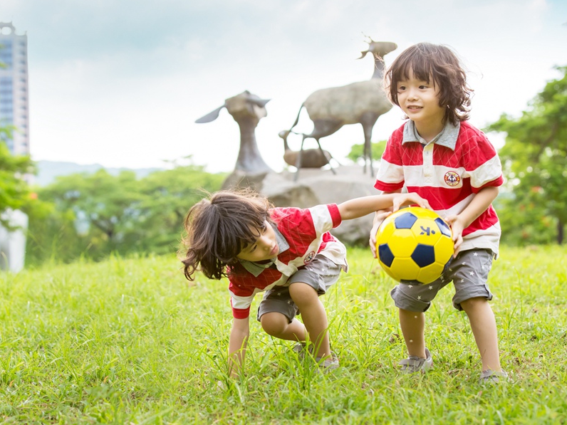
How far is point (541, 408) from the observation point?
5.88ft

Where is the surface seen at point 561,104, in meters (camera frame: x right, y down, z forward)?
(5.29, -2.06, 10.88)

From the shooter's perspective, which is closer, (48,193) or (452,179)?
(452,179)

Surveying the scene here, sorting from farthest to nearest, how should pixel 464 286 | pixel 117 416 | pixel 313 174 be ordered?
pixel 313 174
pixel 464 286
pixel 117 416

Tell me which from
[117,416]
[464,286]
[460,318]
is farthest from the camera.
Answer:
[460,318]

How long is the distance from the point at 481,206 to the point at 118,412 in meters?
1.51

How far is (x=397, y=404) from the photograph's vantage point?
1943 millimetres

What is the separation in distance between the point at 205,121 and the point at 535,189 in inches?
299

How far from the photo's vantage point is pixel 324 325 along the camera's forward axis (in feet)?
7.59

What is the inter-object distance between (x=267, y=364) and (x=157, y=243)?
607 inches

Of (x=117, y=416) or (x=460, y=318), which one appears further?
(x=460, y=318)

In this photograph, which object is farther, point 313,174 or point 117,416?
point 313,174

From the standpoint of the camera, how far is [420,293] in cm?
230

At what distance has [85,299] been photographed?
12.2ft

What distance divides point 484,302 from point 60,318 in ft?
7.81

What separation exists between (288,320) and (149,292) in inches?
70.5

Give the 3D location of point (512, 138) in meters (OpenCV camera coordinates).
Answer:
(4.73, -1.53, 11.78)

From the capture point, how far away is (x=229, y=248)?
2.07 meters

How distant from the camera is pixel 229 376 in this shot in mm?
2183

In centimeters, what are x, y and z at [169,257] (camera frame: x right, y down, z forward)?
(-127, 50, 626)

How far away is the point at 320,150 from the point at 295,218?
5.51 m

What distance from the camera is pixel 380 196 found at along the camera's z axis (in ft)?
7.58

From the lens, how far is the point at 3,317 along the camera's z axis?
3.37m
